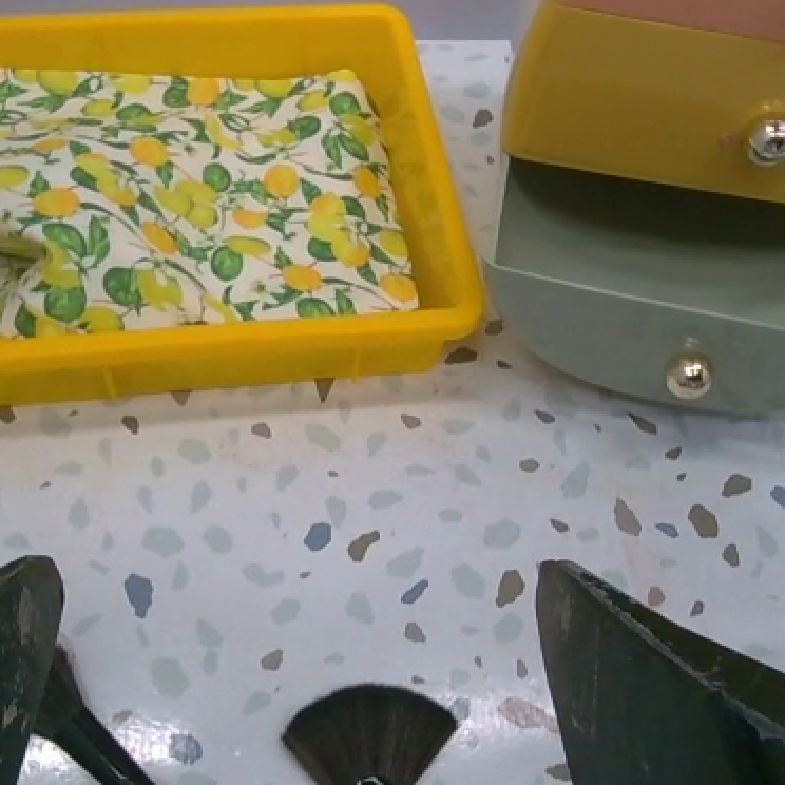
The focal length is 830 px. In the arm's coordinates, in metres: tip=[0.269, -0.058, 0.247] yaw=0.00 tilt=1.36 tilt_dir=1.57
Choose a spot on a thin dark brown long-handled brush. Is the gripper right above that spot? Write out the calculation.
Thin dark brown long-handled brush: pixel (368, 739)
Where the gripper would land: (295, 770)
Error right in the picture ~ 0.030 m
Error up in the picture ~ 0.011 m
Picture right, in the arm's axes = (cos(yaw), sin(yaw)) = (cos(0.00), sin(0.00)) = (1.000, 0.000)
Picture up, in the arm's axes = (-sin(yaw), cos(yaw)) = (0.000, 1.000)
Move = error right * picture right + error up * picture up = 0.030 * (1.000, 0.000) + 0.011 * (0.000, 1.000) = (0.030, 0.011) m
New position = tip + move = (0.269, -0.058) + (0.030, 0.011) = (0.299, -0.047) m
Length of the move = sqrt(0.030**2 + 0.011**2) = 0.032 m
Lined up (within 0.02 m)? 0.032 >= 0.02, so no
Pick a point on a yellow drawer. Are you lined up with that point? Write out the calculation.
Yellow drawer: pixel (613, 96)
Where the gripper would land: (295, 770)
Error right in the picture ~ 0.132 m
Error up in the picture ~ 0.260 m
Picture right, in the arm's axes = (cos(yaw), sin(yaw)) = (cos(0.00), sin(0.00)) = (1.000, 0.000)
Picture up, in the arm's axes = (-sin(yaw), cos(yaw)) = (0.000, 1.000)
Move = error right * picture right + error up * picture up = 0.132 * (1.000, 0.000) + 0.260 * (0.000, 1.000) = (0.132, 0.260) m
New position = tip + move = (0.269, -0.058) + (0.132, 0.260) = (0.401, 0.202) m
Length of the move = sqrt(0.132**2 + 0.260**2) = 0.292 m
Lined up (within 0.02 m)? 0.292 >= 0.02, so no
